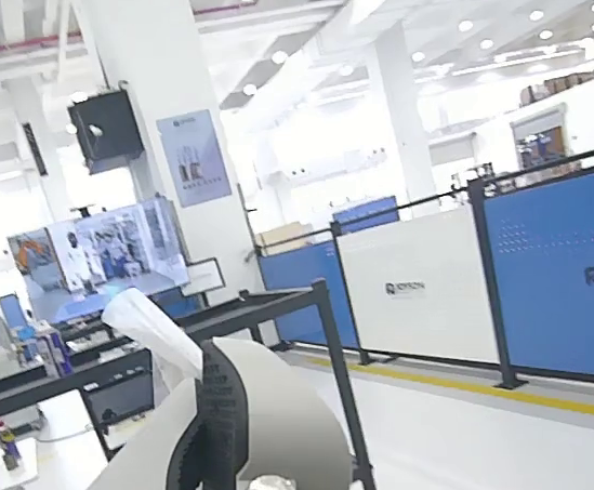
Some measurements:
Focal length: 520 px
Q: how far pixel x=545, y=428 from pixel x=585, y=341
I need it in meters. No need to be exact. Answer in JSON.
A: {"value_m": 0.5}
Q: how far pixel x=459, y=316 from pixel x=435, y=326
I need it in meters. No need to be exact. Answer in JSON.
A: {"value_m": 0.2}
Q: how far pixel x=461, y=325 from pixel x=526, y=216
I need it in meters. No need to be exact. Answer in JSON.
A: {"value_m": 0.7}
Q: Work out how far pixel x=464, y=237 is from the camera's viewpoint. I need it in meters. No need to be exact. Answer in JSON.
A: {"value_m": 2.9}
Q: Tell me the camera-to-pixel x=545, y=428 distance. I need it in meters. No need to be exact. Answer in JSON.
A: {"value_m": 2.4}
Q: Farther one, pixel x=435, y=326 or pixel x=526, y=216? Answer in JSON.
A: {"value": "pixel x=435, y=326"}
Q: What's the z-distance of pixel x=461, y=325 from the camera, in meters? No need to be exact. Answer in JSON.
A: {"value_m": 3.1}
